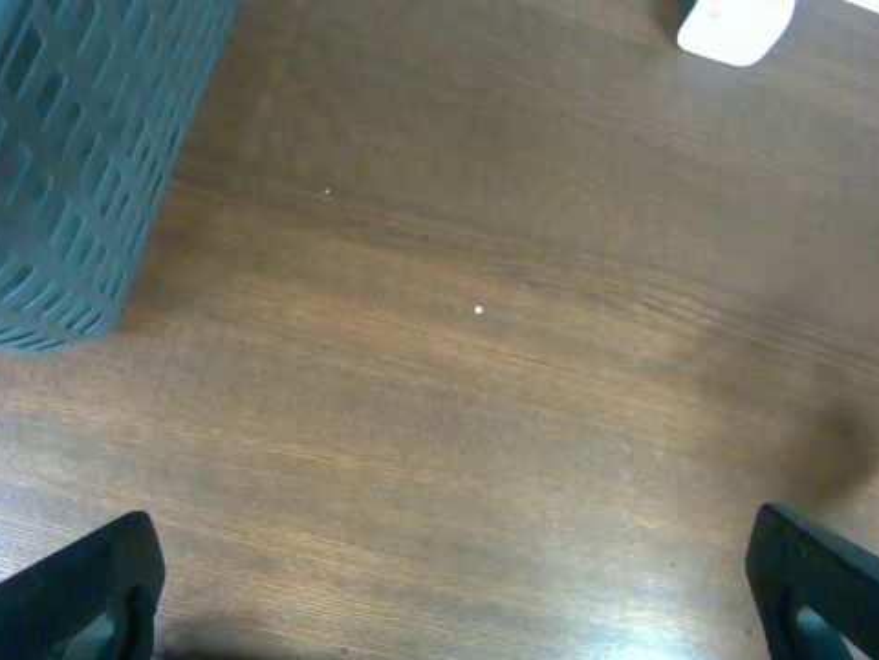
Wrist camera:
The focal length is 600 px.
Seen from the wrist camera, the basket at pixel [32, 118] sits off the gripper axis vertically, at two inches up.
Relative to the gripper, the basket is on the left.
From the lens, the basket is about nine inches away.
